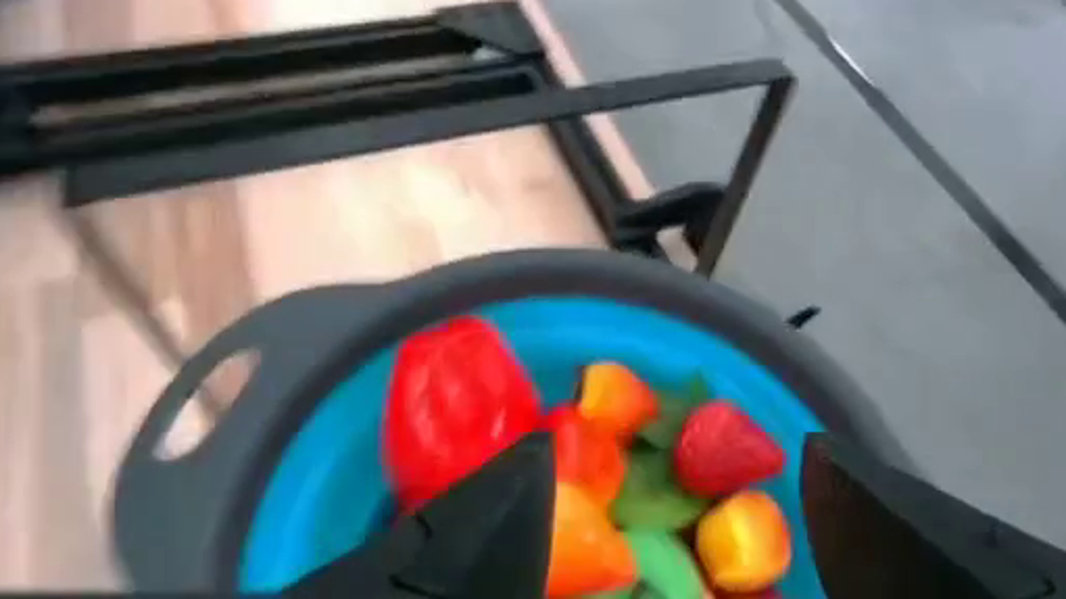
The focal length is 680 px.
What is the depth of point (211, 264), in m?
0.35
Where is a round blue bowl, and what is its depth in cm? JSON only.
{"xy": [324, 345], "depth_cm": 19.7}
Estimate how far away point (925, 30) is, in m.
2.23
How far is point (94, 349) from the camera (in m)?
0.32
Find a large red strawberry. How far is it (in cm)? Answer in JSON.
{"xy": [455, 408], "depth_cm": 20.3}
